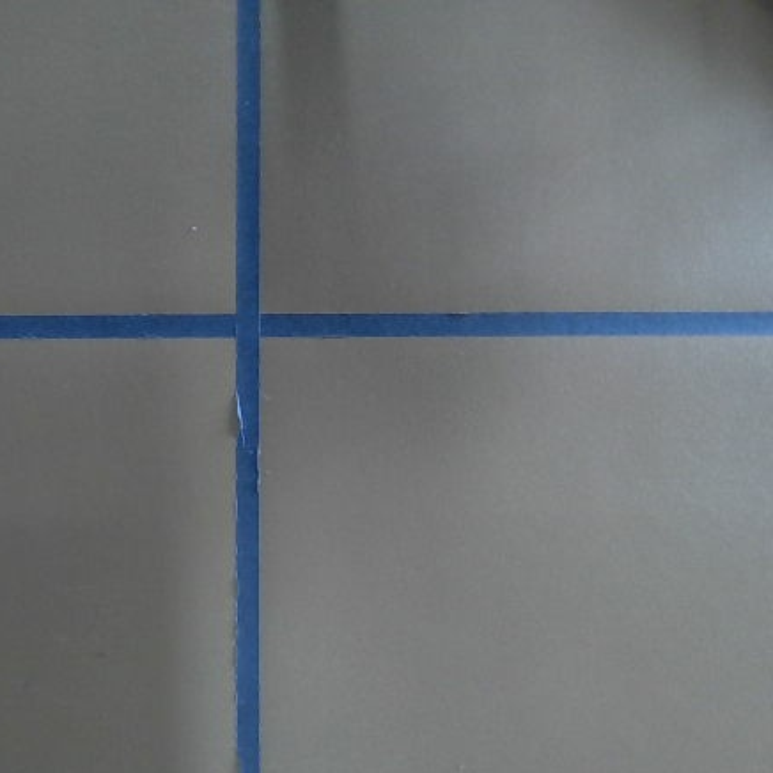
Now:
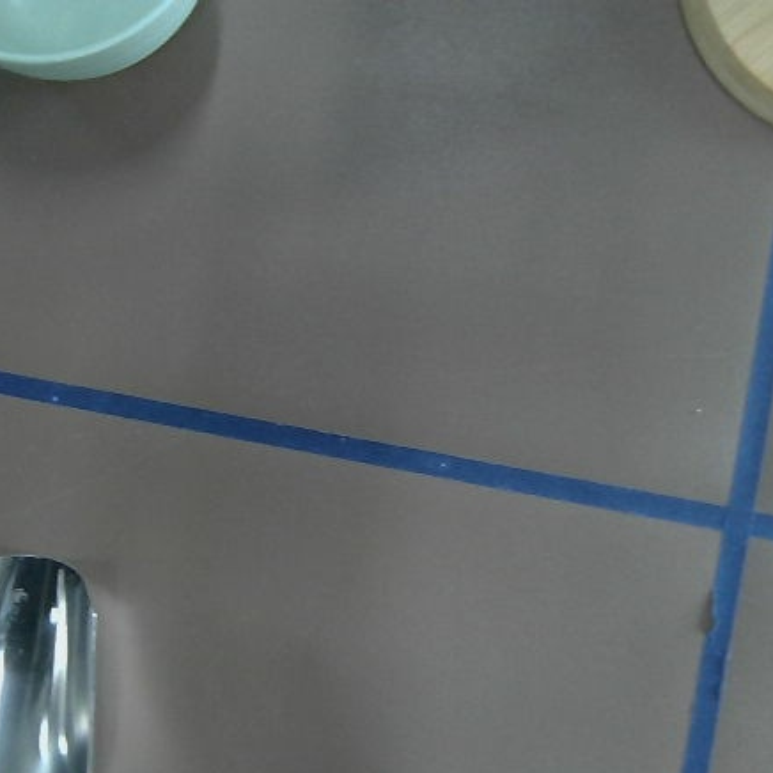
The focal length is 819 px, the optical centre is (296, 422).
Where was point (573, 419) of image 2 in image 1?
[81, 258]
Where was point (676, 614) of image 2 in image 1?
[206, 423]
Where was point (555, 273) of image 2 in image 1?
[40, 122]
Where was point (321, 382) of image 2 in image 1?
out of view
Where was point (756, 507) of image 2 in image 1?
[260, 310]
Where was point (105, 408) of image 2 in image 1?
out of view
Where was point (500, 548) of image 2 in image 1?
[35, 394]
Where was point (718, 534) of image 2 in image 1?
[232, 341]
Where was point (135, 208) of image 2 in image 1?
out of view
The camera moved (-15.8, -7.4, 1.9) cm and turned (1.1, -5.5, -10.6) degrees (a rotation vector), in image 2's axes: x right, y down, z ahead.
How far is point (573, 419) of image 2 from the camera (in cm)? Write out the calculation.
Same point in image 1: (81, 258)
Lens distortion: small
Corrected for the turn = (81, 258) rotated by (-1.1, 5.5, 10.6) degrees = (195, 248)
Parallax in x = 195 − 573 = -378 px
Pixels from centre = 195 − 296 = -101 px
Depth = (focal length × move right − pixels from centre × move ahead) ÷ parallax = (819 × (-15.8) − (-101) × 1.9) ÷ (-378) = (-12940.2 − (-191.9)) ÷ (-378) = -12748.3 ÷ (-378) = 33.7 cm
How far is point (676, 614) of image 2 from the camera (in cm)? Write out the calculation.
Same point in image 1: (206, 423)
Lens distortion: small
Corrected for the turn = (206, 423) rotated by (-1.1, 5.5, 10.6) degrees = (284, 429)
Parallax in x = 284 − 676 = -392 px
Pixels from centre = 284 − 296 = -12 px
Depth = (focal length × move right − pixels from centre × move ahead) ÷ parallax = (819 × (-15.8) − (-12) × 1.9) ÷ (-392) = (-12940.2 − (-22.8)) ÷ (-392) = -12917.4 ÷ (-392) = 33.0 cm
